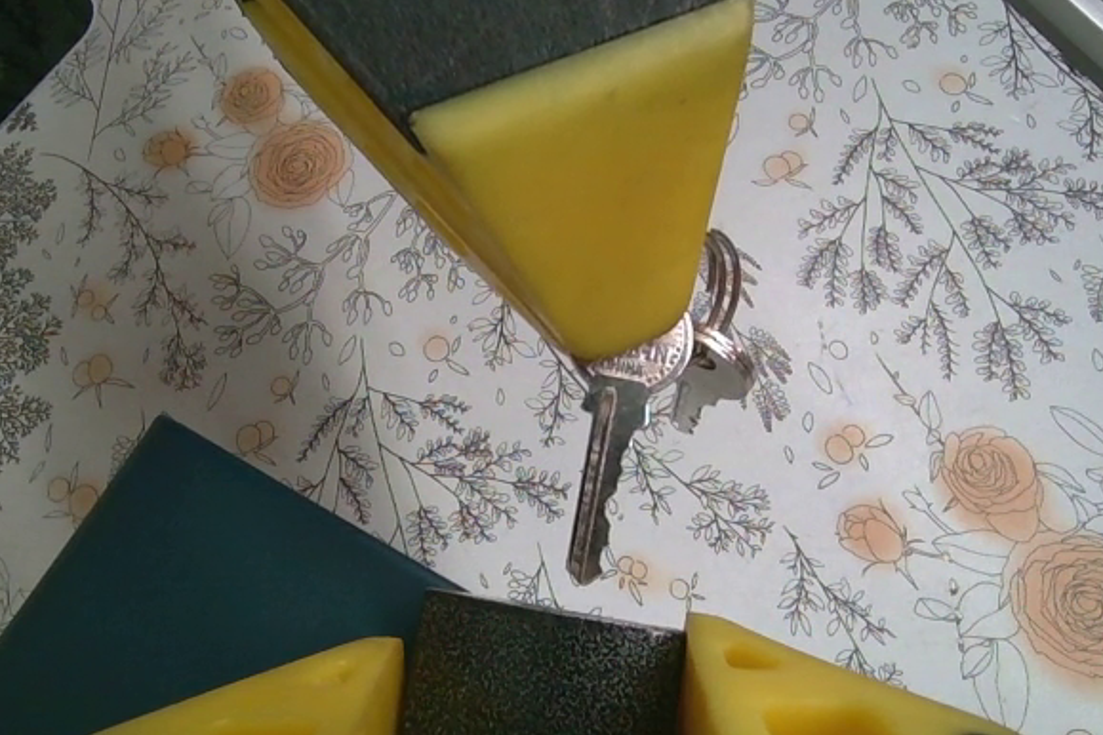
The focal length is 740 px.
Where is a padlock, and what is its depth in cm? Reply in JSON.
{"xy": [536, 707], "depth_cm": 8.3}
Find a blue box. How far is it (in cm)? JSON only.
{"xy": [168, 593], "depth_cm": 10.4}
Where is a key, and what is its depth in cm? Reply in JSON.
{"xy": [595, 488], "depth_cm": 9.6}
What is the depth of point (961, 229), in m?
0.240
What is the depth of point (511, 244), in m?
0.078
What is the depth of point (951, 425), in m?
0.221
